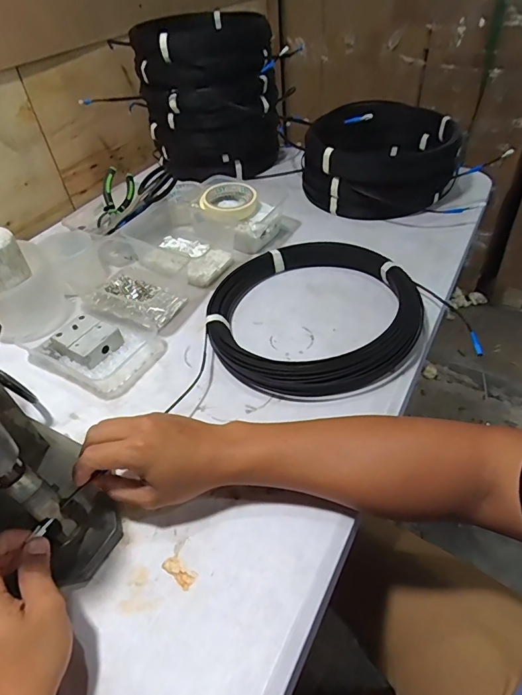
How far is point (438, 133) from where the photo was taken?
2.680 ft

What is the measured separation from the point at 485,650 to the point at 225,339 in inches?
16.85

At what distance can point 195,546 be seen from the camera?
1.282ft

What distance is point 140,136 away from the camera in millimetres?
1089

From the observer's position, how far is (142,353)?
58.0 cm

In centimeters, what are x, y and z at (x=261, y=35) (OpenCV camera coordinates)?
(0.2, -61.6, 82.9)

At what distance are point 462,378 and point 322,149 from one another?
3.190 feet

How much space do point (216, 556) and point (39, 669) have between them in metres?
0.149

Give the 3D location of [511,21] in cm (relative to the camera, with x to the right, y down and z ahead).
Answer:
(65.4, -85.1, 109.8)

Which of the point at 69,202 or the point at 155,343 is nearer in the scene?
the point at 155,343

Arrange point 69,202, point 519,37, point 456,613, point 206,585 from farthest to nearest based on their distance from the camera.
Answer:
point 519,37
point 69,202
point 456,613
point 206,585

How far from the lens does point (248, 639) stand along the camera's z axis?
0.331m

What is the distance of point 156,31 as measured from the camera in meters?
0.740

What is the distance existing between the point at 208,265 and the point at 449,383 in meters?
1.032

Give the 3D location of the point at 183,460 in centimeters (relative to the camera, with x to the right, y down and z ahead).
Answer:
(-6.8, 9.9, 36.8)

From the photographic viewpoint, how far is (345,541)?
15.02 inches

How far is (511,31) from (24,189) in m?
1.318

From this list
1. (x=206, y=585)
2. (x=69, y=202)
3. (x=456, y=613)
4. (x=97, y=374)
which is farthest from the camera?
(x=69, y=202)

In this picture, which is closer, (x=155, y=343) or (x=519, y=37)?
(x=155, y=343)

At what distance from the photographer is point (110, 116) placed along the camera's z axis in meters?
1.006

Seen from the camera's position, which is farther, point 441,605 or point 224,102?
point 224,102

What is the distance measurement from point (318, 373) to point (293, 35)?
1.398 metres

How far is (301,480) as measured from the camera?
38.0cm
